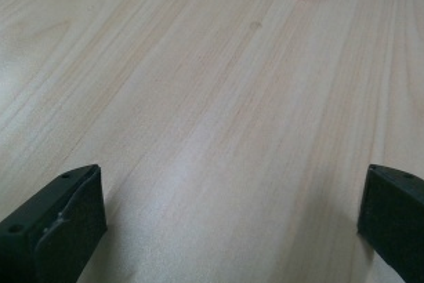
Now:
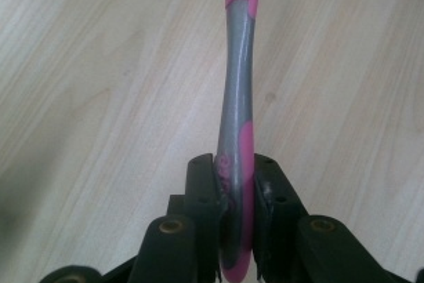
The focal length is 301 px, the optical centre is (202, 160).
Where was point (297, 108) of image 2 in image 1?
[288, 33]
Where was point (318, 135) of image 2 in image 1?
[316, 56]
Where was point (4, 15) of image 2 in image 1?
out of view
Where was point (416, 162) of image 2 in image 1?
out of view
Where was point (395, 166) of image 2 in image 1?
[416, 82]
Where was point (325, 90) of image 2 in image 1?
[316, 19]
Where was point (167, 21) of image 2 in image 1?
out of view
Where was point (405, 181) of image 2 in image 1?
out of view
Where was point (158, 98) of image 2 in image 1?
[125, 28]
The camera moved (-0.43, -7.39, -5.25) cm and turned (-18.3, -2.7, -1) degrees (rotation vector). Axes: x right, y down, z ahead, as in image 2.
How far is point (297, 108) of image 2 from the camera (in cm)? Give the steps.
Match in image 1: (288, 33)
Lens distortion: small
With the camera's turn undone = (288, 33) rotated by (18.3, 2.7, 1) degrees = (329, -105)
Parallax in y = -105 - 108 = -213 px
Pixels from centre = -105 - 160 = -265 px
Depth = (focal length * move down - pixels from centre * move ahead) / parallax = (301 * (-7.39) - (-265) * (-5.25)) / (-213) = (-2224.39 - 1391.25) / (-213) = -3615.64 / (-213) = 17.0 cm
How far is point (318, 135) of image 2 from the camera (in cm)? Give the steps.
Match in image 1: (316, 56)
Lens distortion: small
With the camera's turn undone = (316, 56) rotated by (18.3, 2.7, 1) degrees = (359, -71)
Parallax in y = -71 - 135 = -206 px
Pixels from centre = -71 - 160 = -231 px
Depth = (focal length * move down - pixels from centre * move ahead) / parallax = (301 * (-7.39) - (-231) * (-5.25)) / (-206) = (-2224.39 - 1212.75) / (-206) = -3437.14 / (-206) = 16.7 cm
